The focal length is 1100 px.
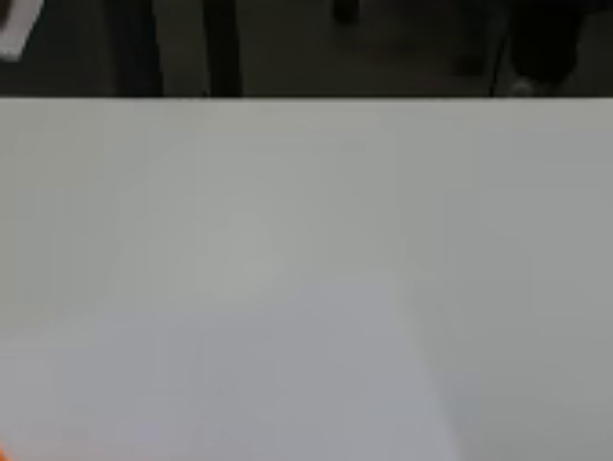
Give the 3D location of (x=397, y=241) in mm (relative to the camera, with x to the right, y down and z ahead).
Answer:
(51, 6, 626)

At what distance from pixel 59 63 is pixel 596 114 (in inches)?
34.84

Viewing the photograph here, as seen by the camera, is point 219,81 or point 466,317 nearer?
point 466,317

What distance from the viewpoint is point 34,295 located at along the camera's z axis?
0.602 meters

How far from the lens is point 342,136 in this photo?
70.4cm

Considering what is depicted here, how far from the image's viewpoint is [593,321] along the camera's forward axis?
1.894 feet

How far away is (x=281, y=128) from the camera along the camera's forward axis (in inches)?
28.10

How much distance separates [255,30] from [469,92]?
1.646 ft

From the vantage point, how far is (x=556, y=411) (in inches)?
20.95

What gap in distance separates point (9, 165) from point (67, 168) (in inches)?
1.52

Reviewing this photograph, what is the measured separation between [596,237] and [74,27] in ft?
3.086

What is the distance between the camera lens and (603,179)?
664 mm

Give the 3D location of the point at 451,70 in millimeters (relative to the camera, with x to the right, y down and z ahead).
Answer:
(290, -320, 2244)

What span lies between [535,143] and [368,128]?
104 mm

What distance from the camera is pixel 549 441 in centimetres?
51.9

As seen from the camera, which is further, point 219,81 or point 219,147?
point 219,81

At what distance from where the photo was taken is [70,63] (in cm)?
143.5

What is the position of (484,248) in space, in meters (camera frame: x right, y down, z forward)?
(0.099, 0.010, 0.621)

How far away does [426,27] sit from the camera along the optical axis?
93.46 inches

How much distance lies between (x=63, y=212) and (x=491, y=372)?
0.273m
